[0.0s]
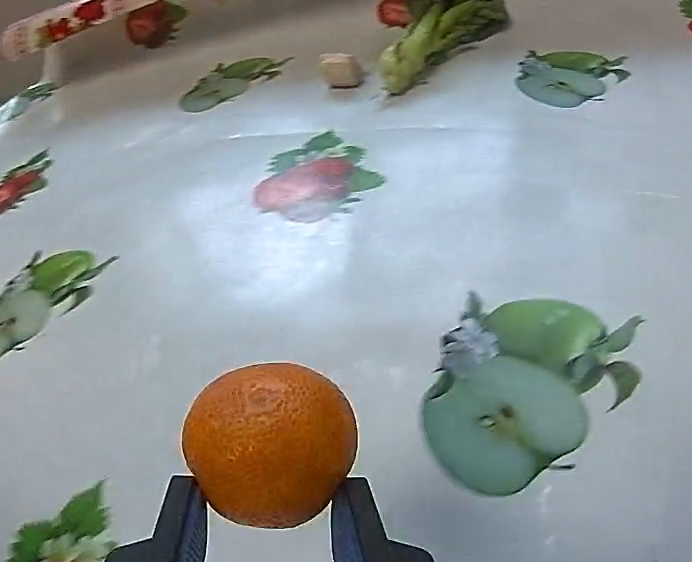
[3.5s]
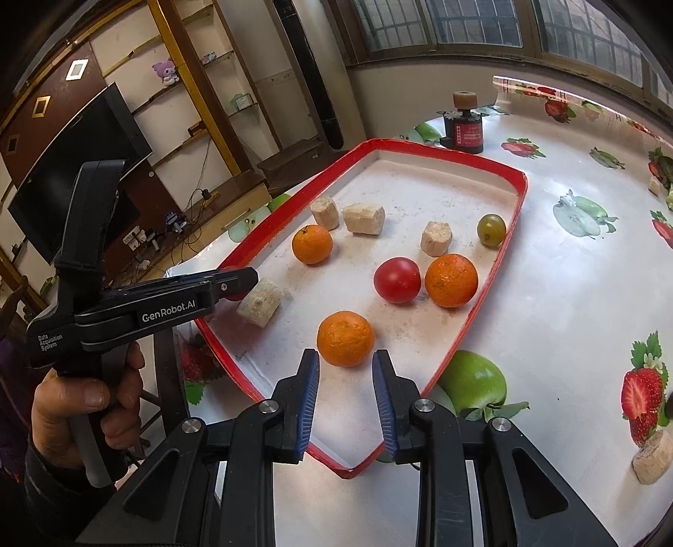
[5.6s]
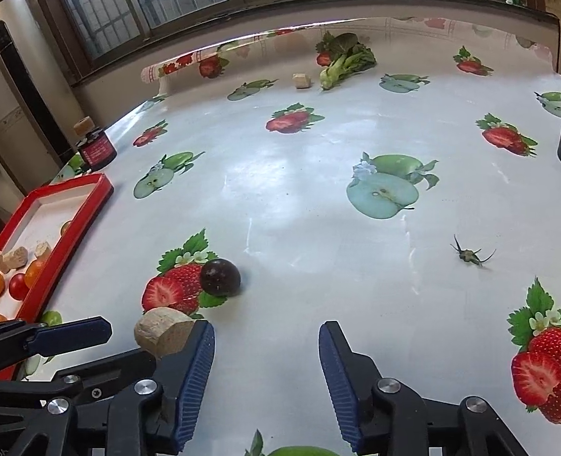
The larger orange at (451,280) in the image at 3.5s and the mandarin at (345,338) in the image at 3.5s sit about 7.4 cm from each other.
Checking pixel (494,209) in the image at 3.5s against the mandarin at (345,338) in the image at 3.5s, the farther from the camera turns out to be pixel (494,209) in the image at 3.5s.
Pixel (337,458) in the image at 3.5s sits 12.4 cm from the camera.
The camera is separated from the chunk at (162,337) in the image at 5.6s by 16.2 cm.
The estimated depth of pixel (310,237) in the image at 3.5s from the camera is 21.7 cm.
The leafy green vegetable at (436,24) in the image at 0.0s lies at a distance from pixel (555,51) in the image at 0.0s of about 9.0 cm.
